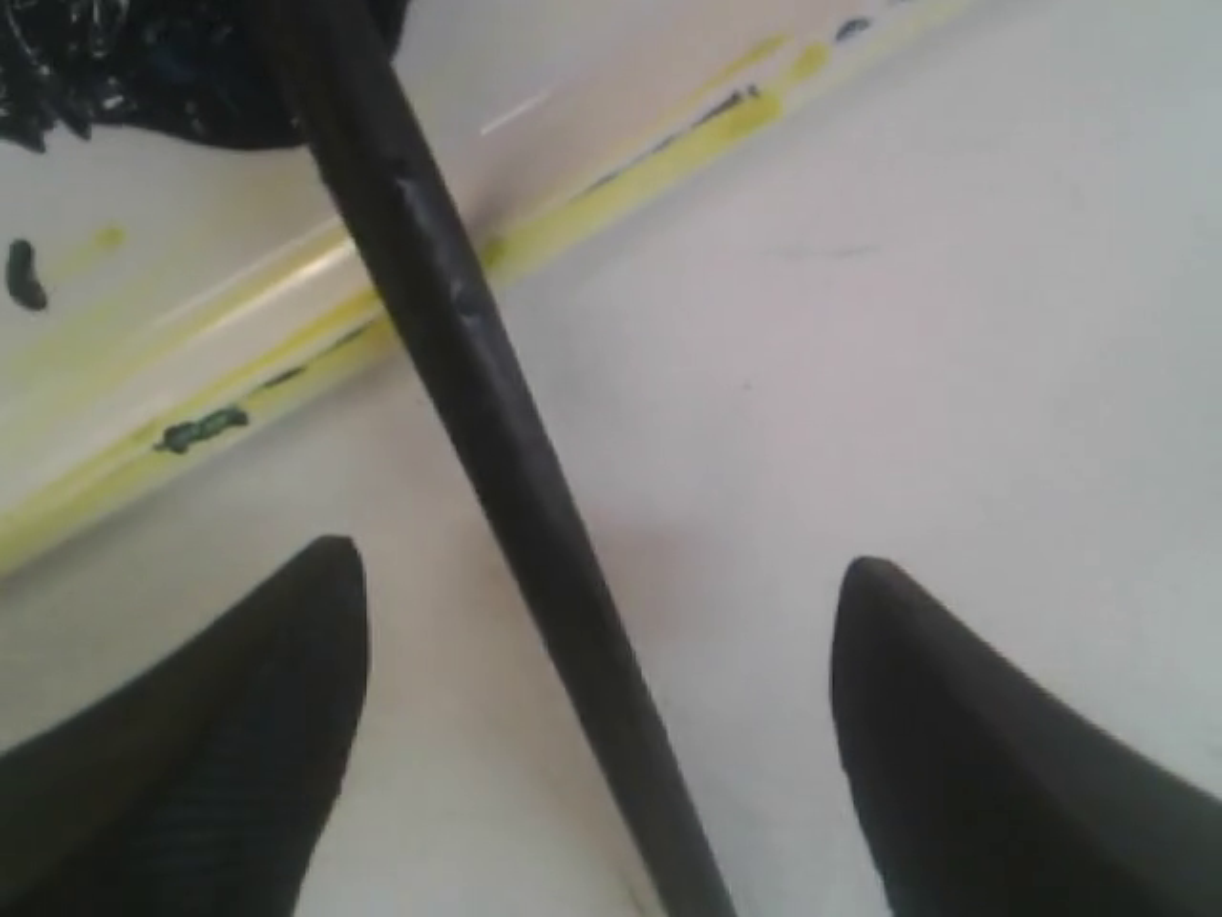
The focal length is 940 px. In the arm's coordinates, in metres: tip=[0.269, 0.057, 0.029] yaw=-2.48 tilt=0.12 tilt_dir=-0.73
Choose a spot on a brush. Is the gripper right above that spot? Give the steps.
Brush: at (438, 323)
Going straight down, the gripper lands at: (602, 661)
Gap right in the image ≈ -0.018 m
Gap up in the image ≈ 0.046 m
Image right, in the arm's axes = (cos(yaw), sin(yaw)) = (cos(-2.48), sin(-2.48)) = (-0.789, -0.614)
Image up, in the arm's axes = (-sin(yaw), cos(yaw)) = (0.614, -0.789)
Move = gap right * image right + gap up * image up = -0.018 * (-0.789, -0.614) + 0.046 * (0.614, -0.789) = (0.042, -0.025) m
Target = tip + move = (0.269, 0.057) + (0.042, -0.025) = (0.311, 0.032) m
Length of the move = sqrt(0.042^2 + (-0.025)^2) = 0.049 m
Lined up (within 0.02 m)? 0.049 >= 0.02, so no
